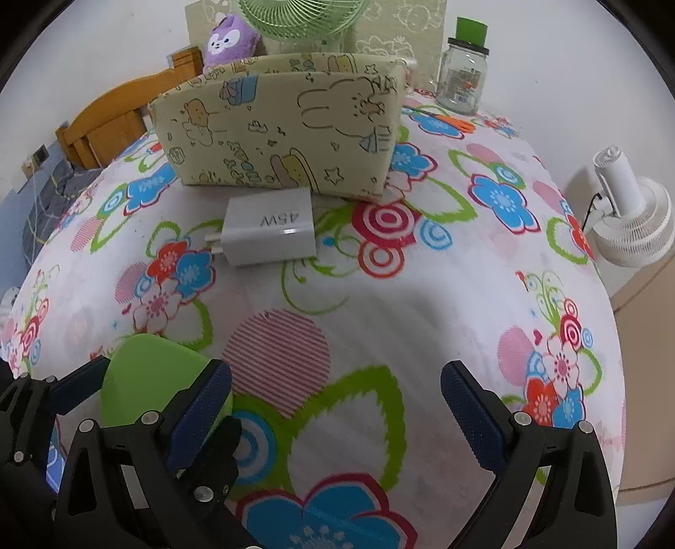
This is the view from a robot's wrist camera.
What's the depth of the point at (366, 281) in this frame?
6.0 inches
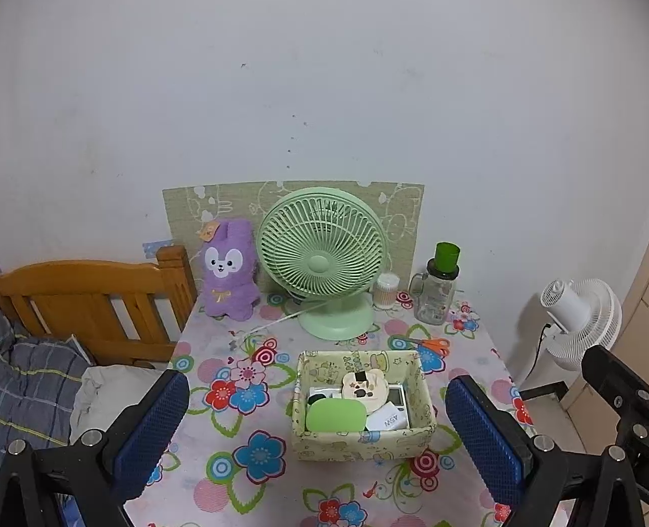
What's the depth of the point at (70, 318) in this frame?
29.7 inches
